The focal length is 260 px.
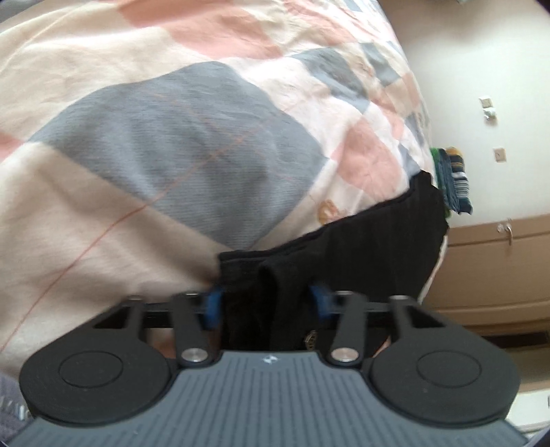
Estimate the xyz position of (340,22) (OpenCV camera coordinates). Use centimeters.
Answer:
(14.1, -38.2, 38.0)

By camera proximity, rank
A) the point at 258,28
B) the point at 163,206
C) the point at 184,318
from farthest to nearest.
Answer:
the point at 258,28, the point at 163,206, the point at 184,318

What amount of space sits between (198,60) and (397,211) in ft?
0.998

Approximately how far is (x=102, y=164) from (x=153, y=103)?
0.046 metres

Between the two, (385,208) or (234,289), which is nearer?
(234,289)

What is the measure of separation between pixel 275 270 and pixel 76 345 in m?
0.099

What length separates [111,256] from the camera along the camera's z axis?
0.296 feet

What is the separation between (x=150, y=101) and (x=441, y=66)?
2.256 metres

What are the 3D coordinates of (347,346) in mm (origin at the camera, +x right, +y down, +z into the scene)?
(22, 36, 61)

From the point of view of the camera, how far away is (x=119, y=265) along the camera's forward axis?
0.303ft

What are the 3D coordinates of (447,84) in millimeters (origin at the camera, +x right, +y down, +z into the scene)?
(1402, -1032, 1425)

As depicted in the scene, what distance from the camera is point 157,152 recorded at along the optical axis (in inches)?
4.43

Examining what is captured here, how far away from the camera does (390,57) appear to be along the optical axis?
546 mm

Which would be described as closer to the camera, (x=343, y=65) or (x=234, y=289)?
(x=234, y=289)

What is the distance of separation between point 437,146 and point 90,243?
6.919 feet

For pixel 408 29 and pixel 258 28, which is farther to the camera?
pixel 408 29

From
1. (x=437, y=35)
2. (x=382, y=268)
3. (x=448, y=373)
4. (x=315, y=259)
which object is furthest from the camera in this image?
(x=437, y=35)

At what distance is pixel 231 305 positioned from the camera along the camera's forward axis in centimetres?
13.2

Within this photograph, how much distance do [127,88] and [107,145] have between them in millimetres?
37

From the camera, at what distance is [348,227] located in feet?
0.747

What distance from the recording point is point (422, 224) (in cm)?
42.0

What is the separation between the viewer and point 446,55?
4.445ft

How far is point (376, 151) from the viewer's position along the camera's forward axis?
32.7 cm
